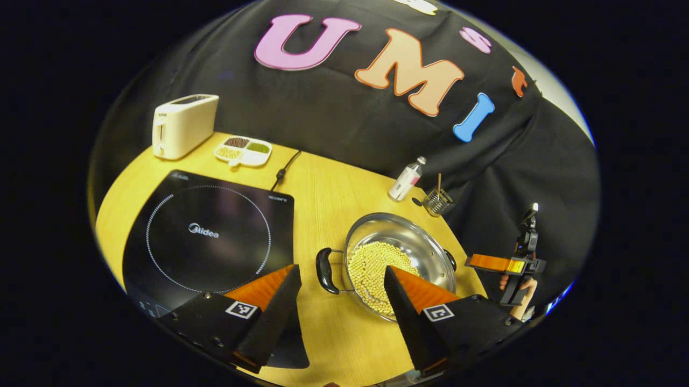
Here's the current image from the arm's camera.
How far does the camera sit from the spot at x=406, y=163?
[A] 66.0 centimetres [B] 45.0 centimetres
A
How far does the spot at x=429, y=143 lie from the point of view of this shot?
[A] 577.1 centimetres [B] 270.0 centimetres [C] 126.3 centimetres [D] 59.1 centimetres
D
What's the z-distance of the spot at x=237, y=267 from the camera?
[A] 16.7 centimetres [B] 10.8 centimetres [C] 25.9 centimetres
A
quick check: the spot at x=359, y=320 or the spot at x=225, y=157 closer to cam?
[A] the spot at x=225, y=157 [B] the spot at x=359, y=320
B
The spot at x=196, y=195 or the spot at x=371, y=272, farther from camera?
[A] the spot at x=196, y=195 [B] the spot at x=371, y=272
B
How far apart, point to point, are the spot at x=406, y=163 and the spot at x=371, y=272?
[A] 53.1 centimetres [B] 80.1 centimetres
A
